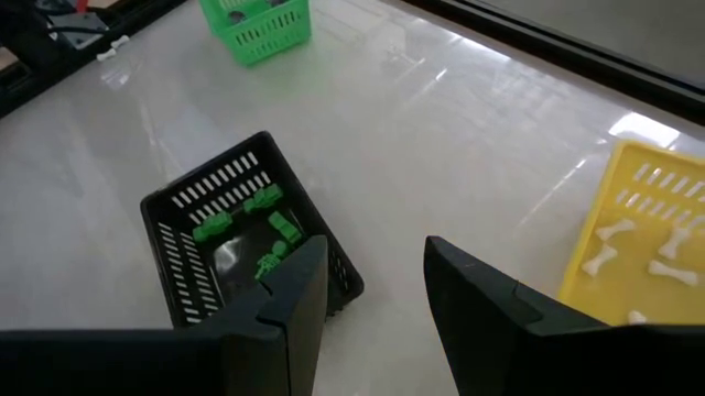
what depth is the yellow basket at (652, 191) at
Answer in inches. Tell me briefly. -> Roughly 9.0 inches from the viewpoint.
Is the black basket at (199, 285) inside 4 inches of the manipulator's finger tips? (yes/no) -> No
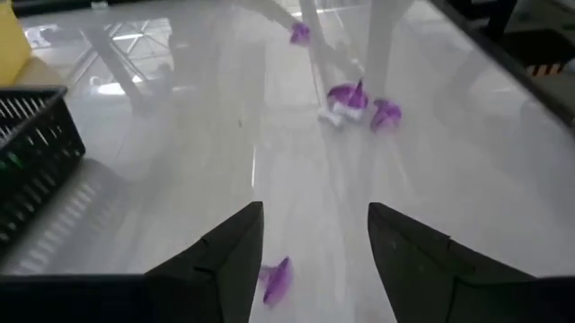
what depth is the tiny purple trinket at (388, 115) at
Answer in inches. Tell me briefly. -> Roughly 8.6 inches from the viewpoint.
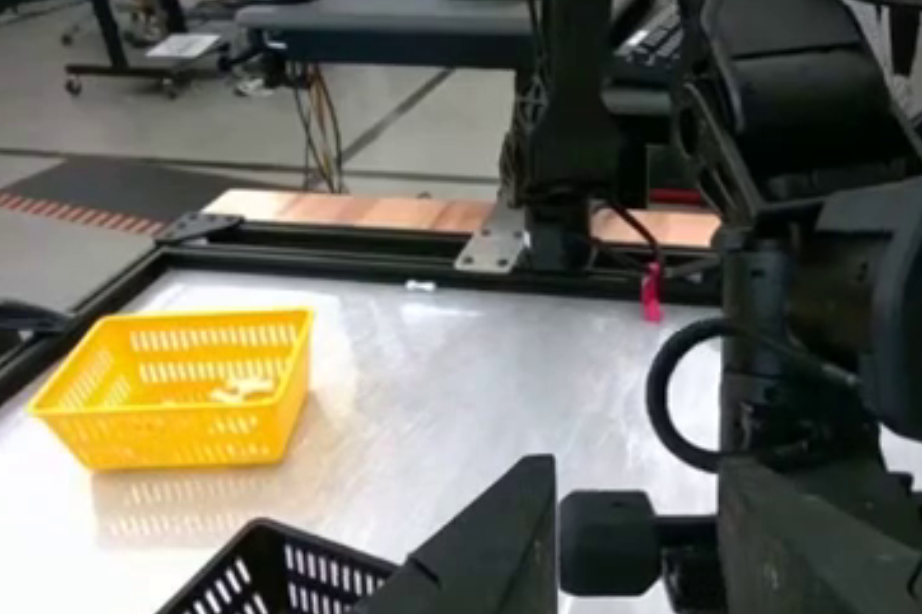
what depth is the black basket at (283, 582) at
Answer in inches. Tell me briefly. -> Roughly 16.4 inches from the viewpoint.
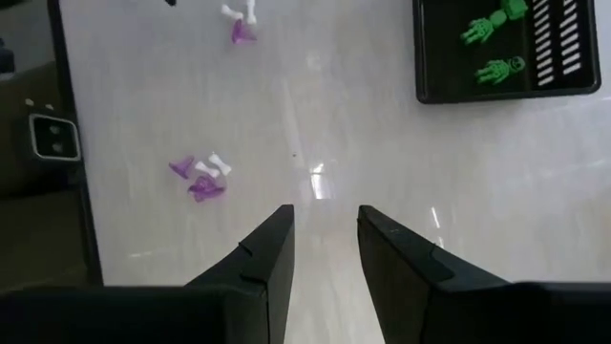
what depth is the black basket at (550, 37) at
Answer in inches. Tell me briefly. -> Roughly 9.0 inches from the viewpoint.
